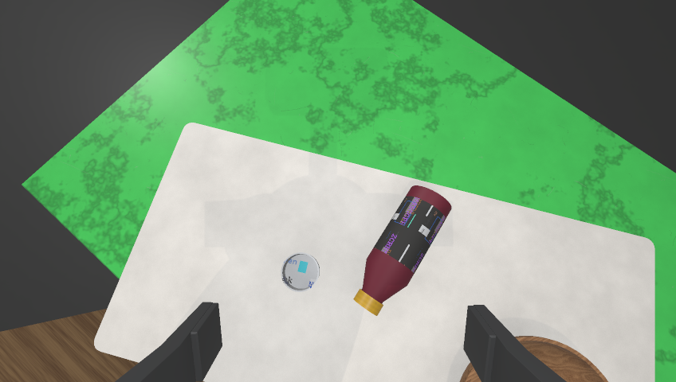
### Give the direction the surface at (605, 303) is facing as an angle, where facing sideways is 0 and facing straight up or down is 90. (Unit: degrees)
90

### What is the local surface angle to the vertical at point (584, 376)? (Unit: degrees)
25

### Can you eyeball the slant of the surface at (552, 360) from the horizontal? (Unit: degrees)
50

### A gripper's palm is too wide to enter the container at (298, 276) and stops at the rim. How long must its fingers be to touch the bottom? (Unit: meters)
0.018

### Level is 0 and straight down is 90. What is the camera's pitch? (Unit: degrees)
77

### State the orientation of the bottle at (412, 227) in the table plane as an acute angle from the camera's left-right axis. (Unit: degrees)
56

